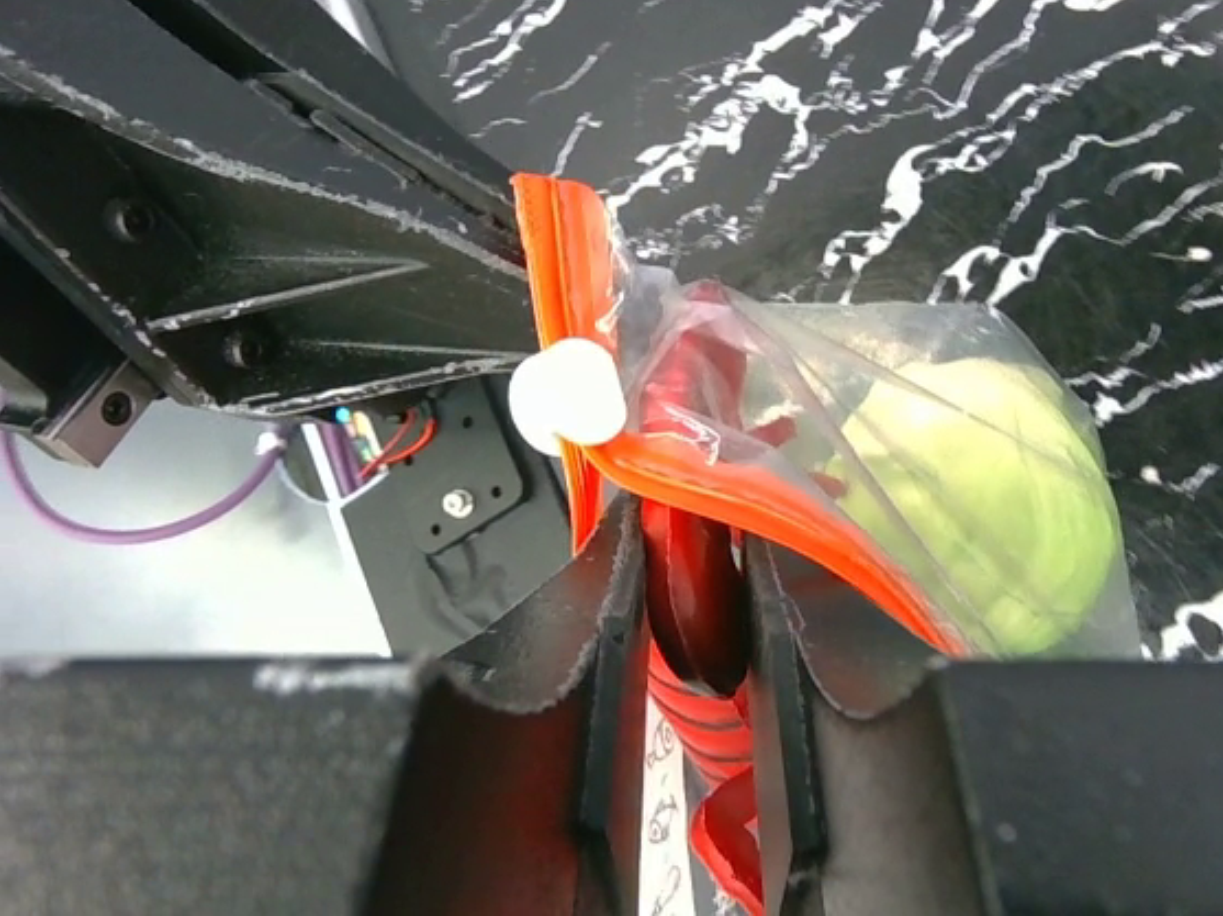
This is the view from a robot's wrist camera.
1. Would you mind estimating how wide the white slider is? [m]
It's about 0.016 m across.
